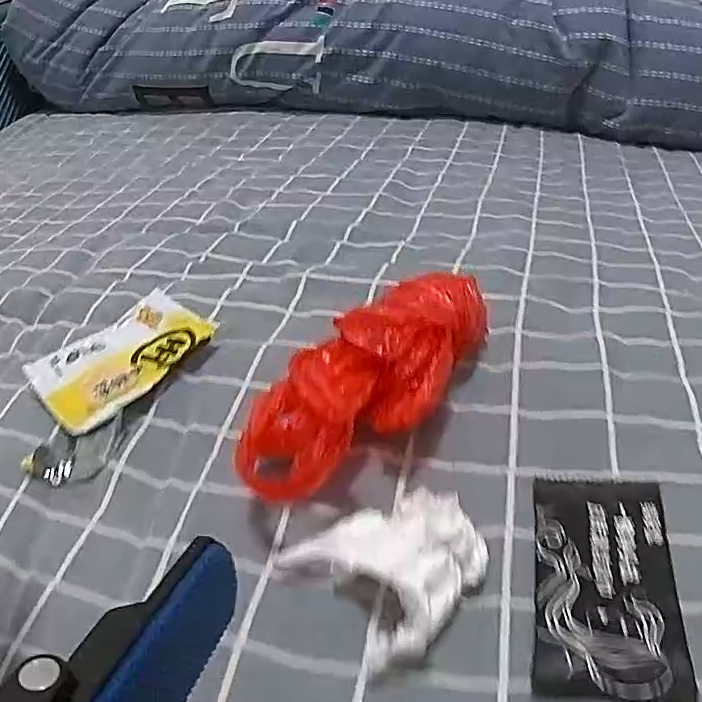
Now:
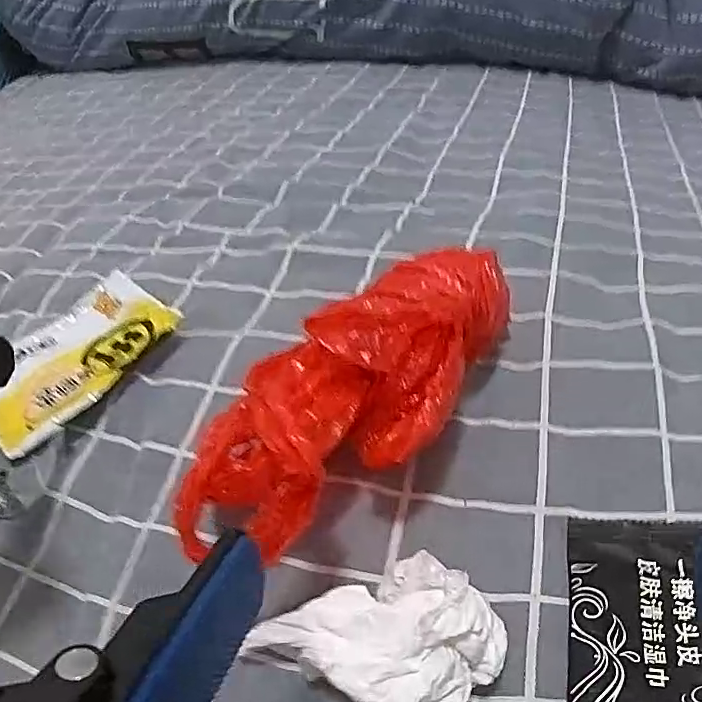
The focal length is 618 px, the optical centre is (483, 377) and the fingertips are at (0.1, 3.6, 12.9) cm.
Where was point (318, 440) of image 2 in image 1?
[347, 405]
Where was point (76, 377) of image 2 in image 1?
[127, 373]
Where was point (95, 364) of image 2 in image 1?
[143, 363]
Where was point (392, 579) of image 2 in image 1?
[399, 512]
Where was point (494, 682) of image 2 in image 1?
[479, 585]
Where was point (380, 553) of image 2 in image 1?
[389, 497]
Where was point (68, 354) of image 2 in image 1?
[118, 356]
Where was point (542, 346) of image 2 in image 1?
[513, 352]
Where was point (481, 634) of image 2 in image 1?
[469, 545]
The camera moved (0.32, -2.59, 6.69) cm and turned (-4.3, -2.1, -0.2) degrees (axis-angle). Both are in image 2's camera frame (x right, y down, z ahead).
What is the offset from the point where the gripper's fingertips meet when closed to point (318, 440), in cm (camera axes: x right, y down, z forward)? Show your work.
In image 1: (347, 405)
Lens distortion: small
Corrected for the turn = (347, 405) rotated by (4.3, 2.1, 0.2) degrees = (371, 358)
Parallax in y = 358 - 440 = -82 px
Pixels from centre = 358 - 377 = -19 px
Depth = (focal length · move down - pixels from centre · move ahead) / parallax = (618 · (-2.59) - (-19) · 6.69) / (-82) = (-1600.62 - (-127.11)) / (-82) = -1473.51 / (-82) = 18.0 cm
Right of the camera = (x - centre x) · depth / focal length = (318 - 483) · 18.0 / 618 = -4.8 cm
Down from the camera = (y - centre y) · depth / focal length = (440 - 377) · 18.0 / 618 = 1.8 cm
Offset = (right, down, depth) - fingertips = (-4.8, 1.8, 18.0) - (0.1, 3.6, 12.9) = (-4.9, -1.8, 5.1) cm
Between the fingers? no
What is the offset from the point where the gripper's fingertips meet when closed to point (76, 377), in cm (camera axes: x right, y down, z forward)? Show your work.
In image 1: (127, 373)
Lens distortion: too large to triangulate
Depth ≈ 24.2 cm
Right of the camera ≈ -18.9 cm
Down from the camera ≈ 0.0 cm
Offset = (right, down, depth) - fingertips = (-18.9, 0.0, 24.2) - (0.1, 3.6, 12.9) = (-19.0, -3.6, 11.3) cm
Between the fingers? no
